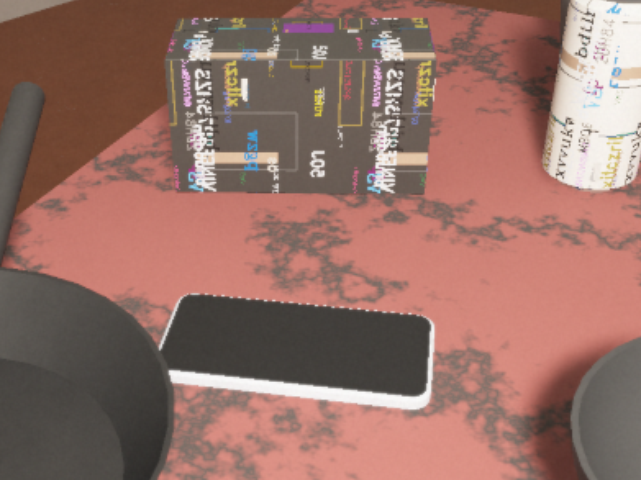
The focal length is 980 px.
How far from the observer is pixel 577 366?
1.723 feet

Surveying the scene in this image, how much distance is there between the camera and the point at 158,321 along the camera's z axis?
0.55m

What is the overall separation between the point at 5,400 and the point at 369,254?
0.774 feet

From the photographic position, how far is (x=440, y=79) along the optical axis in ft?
2.67

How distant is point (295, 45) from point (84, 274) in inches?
7.75

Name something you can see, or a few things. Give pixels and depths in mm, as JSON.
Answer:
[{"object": "phone", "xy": [300, 349], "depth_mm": 518}, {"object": "box", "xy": [300, 105], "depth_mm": 626}]

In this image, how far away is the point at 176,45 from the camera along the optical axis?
0.63 meters

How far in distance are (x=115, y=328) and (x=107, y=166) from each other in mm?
234

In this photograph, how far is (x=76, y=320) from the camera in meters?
0.50

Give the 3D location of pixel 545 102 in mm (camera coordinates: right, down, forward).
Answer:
(173, -106, 779)

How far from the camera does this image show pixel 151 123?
2.445 feet

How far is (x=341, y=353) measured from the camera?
0.52 meters

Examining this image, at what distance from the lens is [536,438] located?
0.48 m

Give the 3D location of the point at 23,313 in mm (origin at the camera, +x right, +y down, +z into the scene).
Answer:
(-157, 39, 509)
